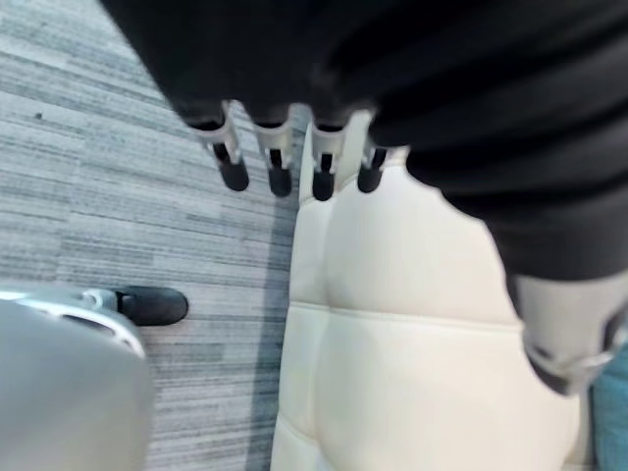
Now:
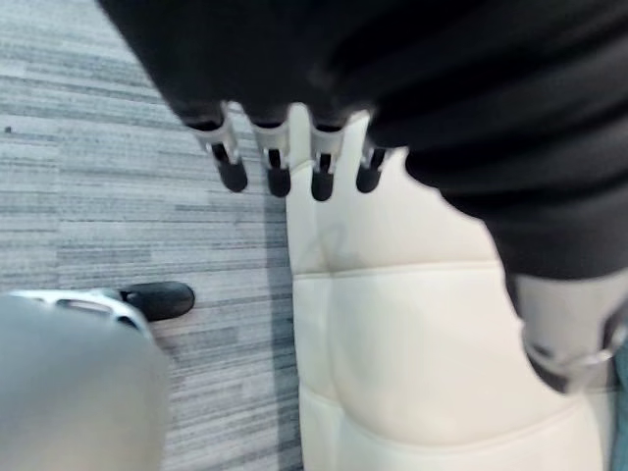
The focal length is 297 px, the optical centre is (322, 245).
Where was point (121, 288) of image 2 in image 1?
[117, 288]
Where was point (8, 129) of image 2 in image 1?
[39, 115]
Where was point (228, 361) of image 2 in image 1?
[208, 378]
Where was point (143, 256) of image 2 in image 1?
[146, 259]
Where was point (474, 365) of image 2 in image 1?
[461, 427]
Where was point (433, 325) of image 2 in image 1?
[426, 380]
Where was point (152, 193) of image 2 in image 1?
[166, 199]
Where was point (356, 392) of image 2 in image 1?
[338, 436]
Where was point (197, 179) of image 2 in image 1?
[213, 192]
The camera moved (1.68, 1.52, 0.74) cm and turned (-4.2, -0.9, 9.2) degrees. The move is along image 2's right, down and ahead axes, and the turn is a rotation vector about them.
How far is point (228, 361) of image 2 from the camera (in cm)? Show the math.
Same point in image 1: (208, 378)
Lens distortion: small
With the camera's turn undone = (208, 378) rotated by (4.2, 0.9, -9.2) degrees = (237, 367)
Parallax in x = 237 - 228 = 9 px, too small to triangulate
Depth ≈ 57.7 cm
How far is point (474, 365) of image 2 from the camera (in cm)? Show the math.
Same point in image 1: (461, 427)
Lens distortion: small
With the camera's turn undone = (461, 427) rotated by (4.2, 0.9, -9.2) degrees = (486, 376)
Parallax in x = 486 - 474 = 12 px
Pixels from centre = 486 - 322 = 164 px
Depth = (focal length × move right - pixels from centre × move ahead) / parallax = (297 × 1.68 - 164 × 0.74) / 12 = (498.96 - 121.36) / 12 = 377.6 / 12 = 31.5 cm
